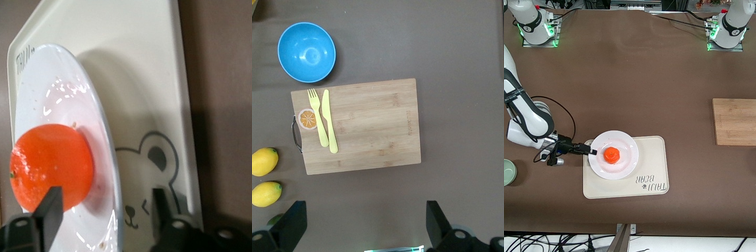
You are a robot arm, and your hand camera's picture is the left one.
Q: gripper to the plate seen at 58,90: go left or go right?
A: left
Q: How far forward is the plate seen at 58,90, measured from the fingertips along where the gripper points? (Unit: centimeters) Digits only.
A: 8.9
